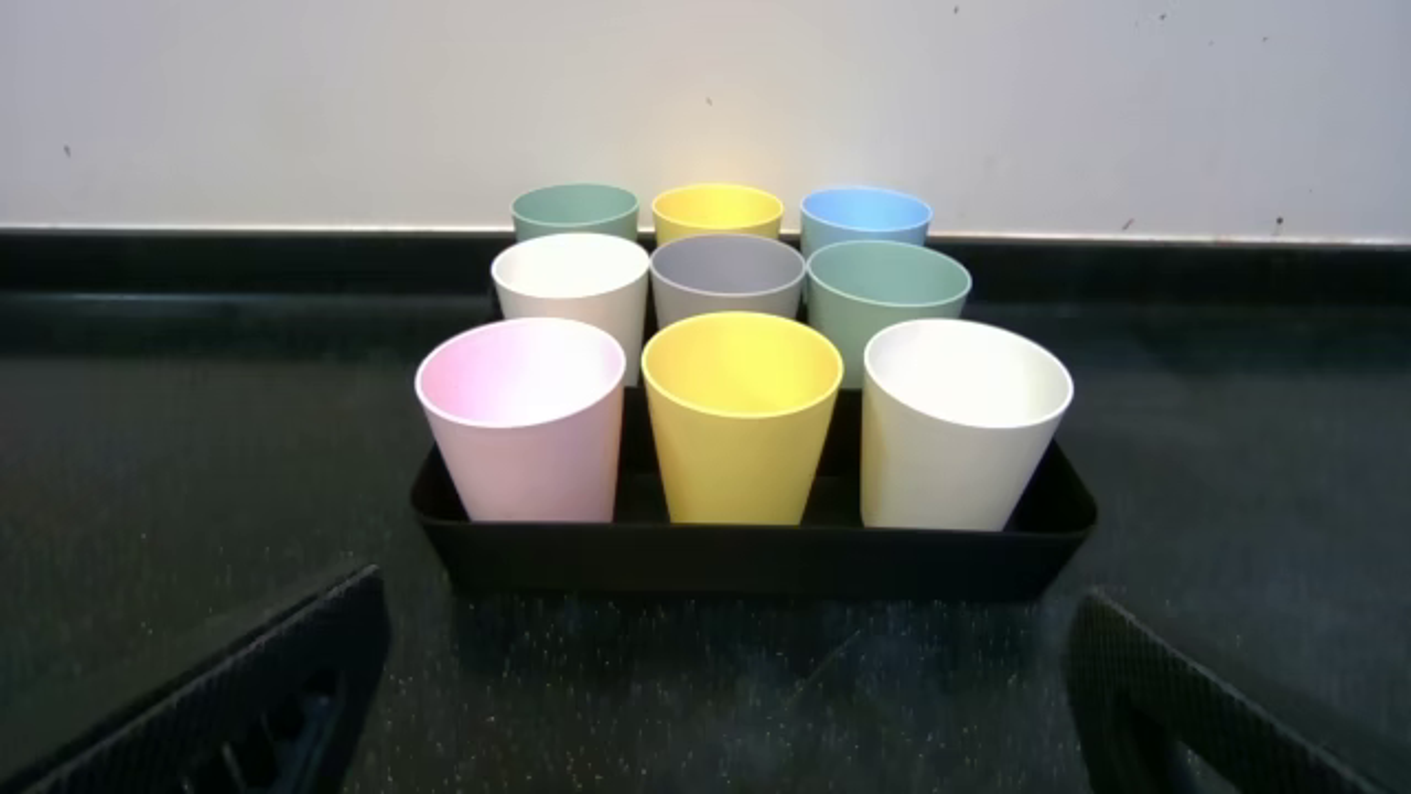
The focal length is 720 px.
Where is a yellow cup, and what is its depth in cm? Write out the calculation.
Location: (741, 371)
Endpoints: (741, 314), (741, 521)
Apparent size = 521 - 314 = 207 px
Actual size: about 8.6 cm
Depth = focal length * actual size / apparent size = 720 * 8.6 / 207 = 29.9 cm
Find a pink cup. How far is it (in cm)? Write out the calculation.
Location: (516, 378)
Endpoints: (517, 520), (521, 321)
Apparent size = sqrt((521 - 517)^2 + (520 - 321)^2) = 199 px
Actual size: about 7.9 cm
Depth = focal length * actual size / apparent size = 720 * 7.9 / 199 = 28.6 cm
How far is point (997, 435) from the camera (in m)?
0.24
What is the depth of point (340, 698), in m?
0.08
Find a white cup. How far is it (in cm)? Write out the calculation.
Location: (966, 389)
Endpoints: (967, 323), (967, 528)
Apparent size = 528 - 323 = 205 px
Actual size: about 8.3 cm
Depth = focal length * actual size / apparent size = 720 * 8.3 / 205 = 29.2 cm
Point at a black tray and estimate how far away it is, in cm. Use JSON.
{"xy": [633, 554], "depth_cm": 27.2}
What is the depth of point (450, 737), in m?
0.23
